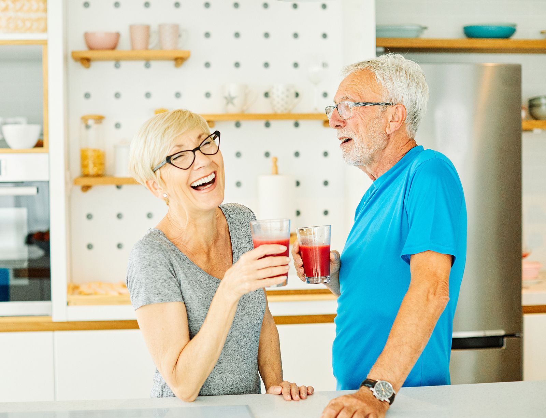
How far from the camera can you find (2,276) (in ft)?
8.64

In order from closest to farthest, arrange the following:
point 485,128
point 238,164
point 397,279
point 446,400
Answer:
point 446,400 → point 397,279 → point 485,128 → point 238,164

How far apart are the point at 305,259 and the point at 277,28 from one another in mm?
2108

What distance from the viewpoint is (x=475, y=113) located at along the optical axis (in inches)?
100

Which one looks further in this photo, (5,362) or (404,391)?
(5,362)

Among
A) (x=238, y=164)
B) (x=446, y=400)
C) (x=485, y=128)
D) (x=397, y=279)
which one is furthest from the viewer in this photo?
(x=238, y=164)

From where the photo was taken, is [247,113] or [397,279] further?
[247,113]

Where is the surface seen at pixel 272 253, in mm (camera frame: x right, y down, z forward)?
(-2, 93, 1079)

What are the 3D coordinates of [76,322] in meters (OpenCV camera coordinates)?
(-0.99, 0.57, 2.61)

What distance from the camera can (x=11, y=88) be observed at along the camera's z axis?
2.65m

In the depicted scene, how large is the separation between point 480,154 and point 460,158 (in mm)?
101

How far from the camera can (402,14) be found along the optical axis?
11.0ft

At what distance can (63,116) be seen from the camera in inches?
104

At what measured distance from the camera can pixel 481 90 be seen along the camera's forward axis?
255 centimetres

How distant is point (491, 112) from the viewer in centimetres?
256

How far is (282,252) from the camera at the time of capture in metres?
1.10

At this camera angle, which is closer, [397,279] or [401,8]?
[397,279]

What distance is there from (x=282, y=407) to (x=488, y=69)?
2120 mm

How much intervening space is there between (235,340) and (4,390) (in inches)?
72.8

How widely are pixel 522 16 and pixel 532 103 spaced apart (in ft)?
2.20

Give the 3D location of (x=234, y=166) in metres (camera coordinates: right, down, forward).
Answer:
(-0.23, -0.25, 3.09)

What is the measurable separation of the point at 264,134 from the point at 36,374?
177cm

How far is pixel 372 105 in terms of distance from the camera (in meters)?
1.42
